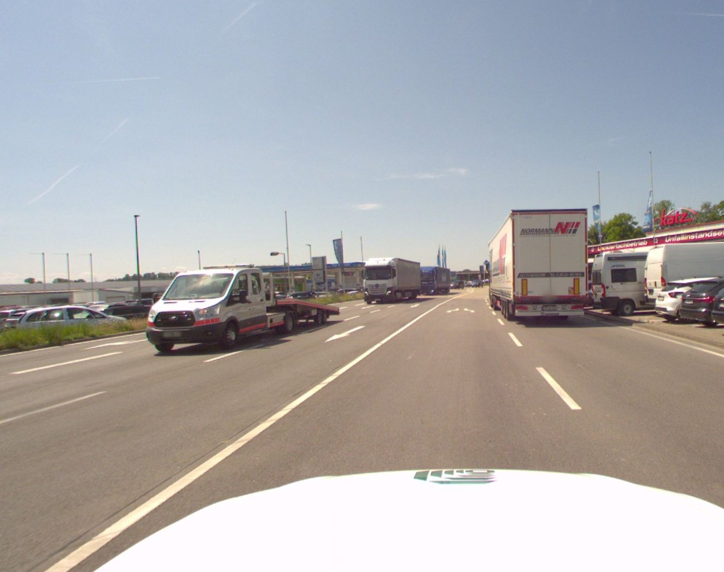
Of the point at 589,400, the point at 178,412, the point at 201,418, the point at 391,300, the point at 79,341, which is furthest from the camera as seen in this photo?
the point at 391,300

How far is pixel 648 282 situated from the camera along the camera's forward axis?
60.1 ft

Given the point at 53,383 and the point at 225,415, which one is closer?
the point at 225,415

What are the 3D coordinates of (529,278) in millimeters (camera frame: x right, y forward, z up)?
(5541, 15586, 231)

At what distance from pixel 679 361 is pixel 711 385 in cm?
195

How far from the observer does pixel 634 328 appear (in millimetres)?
13939

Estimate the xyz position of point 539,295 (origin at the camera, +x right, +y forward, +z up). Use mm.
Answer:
(5882, 15489, -321)

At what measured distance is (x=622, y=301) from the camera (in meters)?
19.2

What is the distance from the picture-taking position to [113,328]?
2054 centimetres

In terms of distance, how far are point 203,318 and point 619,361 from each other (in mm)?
9919

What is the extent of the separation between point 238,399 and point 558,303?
13.8m

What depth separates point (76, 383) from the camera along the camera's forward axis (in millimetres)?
9672

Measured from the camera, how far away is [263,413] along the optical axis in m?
6.20

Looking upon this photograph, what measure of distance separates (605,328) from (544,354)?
564cm

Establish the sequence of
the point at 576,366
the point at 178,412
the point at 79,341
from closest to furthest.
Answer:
the point at 178,412
the point at 576,366
the point at 79,341

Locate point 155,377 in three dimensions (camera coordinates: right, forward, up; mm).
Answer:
(-3645, 9874, -1644)

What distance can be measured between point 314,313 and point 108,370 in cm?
951

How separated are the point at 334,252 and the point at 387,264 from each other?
16.8m

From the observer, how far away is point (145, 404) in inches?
291

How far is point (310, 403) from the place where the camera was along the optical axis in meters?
6.62

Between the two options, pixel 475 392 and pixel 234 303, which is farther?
pixel 234 303

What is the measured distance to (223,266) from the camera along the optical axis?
1614 cm

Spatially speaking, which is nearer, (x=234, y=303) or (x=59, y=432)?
(x=59, y=432)
